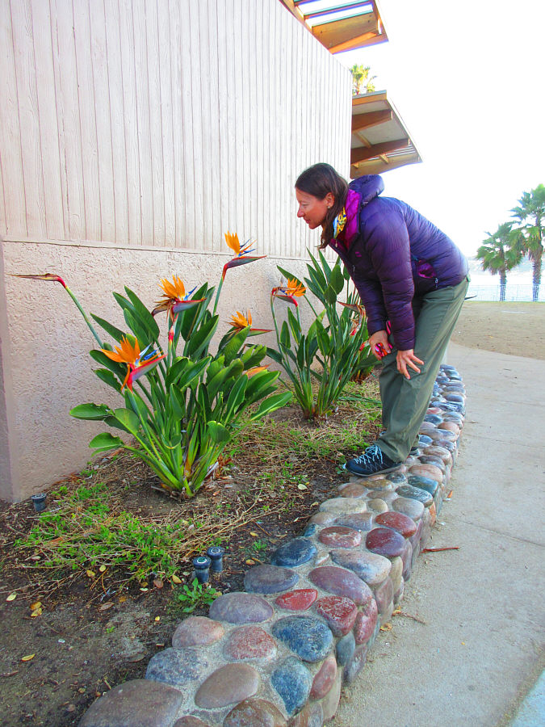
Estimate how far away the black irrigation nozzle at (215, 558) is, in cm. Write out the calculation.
Endpoints: (215, 545), (215, 573)
Real size ≈ 9.0 cm
Apparent size = 573 − 545 = 28 px
Focal length ≈ 490 px
Depth = focal length × real size / apparent size = 490 × 9.0 / 28 = 157.5 cm
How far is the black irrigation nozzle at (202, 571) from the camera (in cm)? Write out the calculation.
Endpoints: (201, 556), (201, 583)
Real size ≈ 8.6 cm
Apparent size = 583 − 556 = 27 px
Depth = focal length × real size / apparent size = 490 × 8.6 / 27 = 156.1 cm
